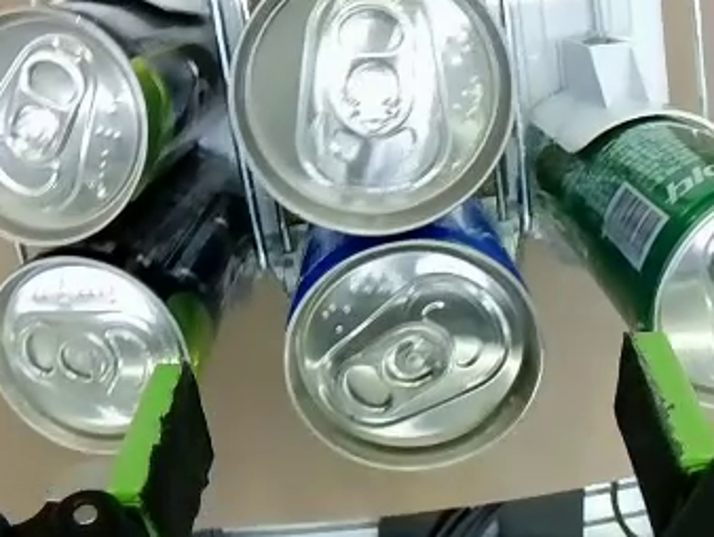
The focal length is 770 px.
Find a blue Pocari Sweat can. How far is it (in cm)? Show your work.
Position in the image: (415, 347)
Opposite edges: (285, 361), (535, 320)
Apparent size = √((535 − 285)² + (361 − 320)²) = 253 px
Actual size ≈ 5.0 cm
Distance = focal length × actual size / apparent size = 770 × 5.0 / 253 = 15.2 cm
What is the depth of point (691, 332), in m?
0.143
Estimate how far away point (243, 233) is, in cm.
27.1
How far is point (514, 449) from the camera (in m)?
0.313
